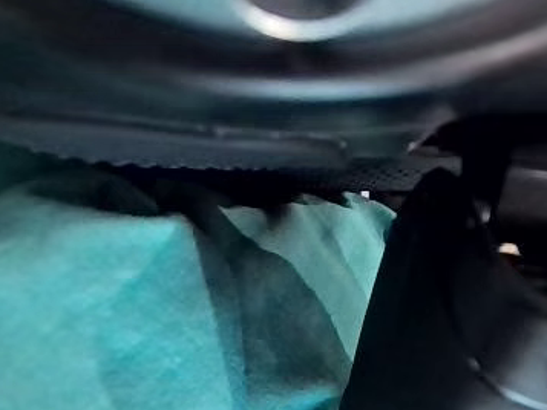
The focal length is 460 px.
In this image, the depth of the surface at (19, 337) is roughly 6.5 centimetres.
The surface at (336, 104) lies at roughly 5.1 centimetres from the camera.
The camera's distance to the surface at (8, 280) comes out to 6.5 centimetres.
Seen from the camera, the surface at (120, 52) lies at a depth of 4.9 centimetres.
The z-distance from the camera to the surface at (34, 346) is 6.5 centimetres.
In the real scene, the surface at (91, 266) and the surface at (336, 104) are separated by 4.2 centimetres, point to point.
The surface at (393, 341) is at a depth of 6.6 centimetres.
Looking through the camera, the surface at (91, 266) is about 6.8 centimetres away.
